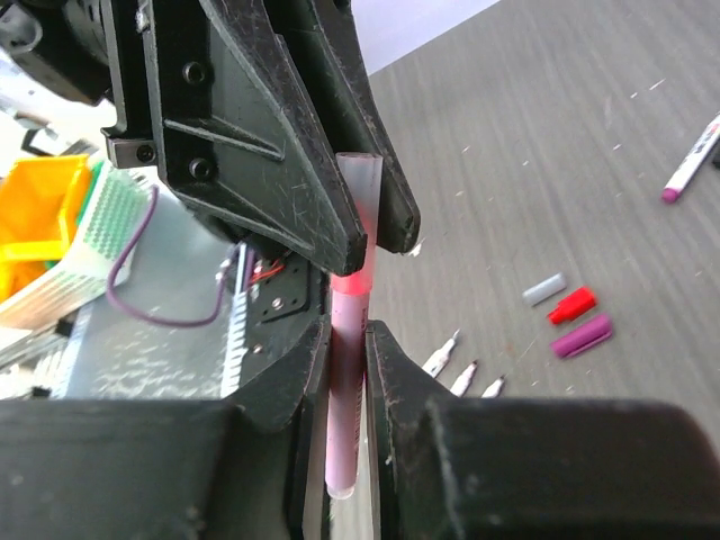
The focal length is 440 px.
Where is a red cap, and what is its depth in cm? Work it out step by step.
Location: (581, 300)
Endpoints: (550, 321), (592, 294)
Apparent size = √((592 - 550)² + (321 - 294)²) = 50 px
True size ≈ 3.4 cm
Depth = focal length · true size / apparent size = 440 · 3.4 / 50 = 29.9 cm
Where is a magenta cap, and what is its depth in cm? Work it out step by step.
Location: (596, 331)
Endpoints: (557, 354), (611, 321)
Apparent size = √((611 - 557)² + (354 - 321)²) = 63 px
True size ≈ 4.1 cm
Depth = focal length · true size / apparent size = 440 · 4.1 / 63 = 28.6 cm
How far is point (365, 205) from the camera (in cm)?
11.4
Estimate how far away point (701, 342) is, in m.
0.27
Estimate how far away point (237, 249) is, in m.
0.58
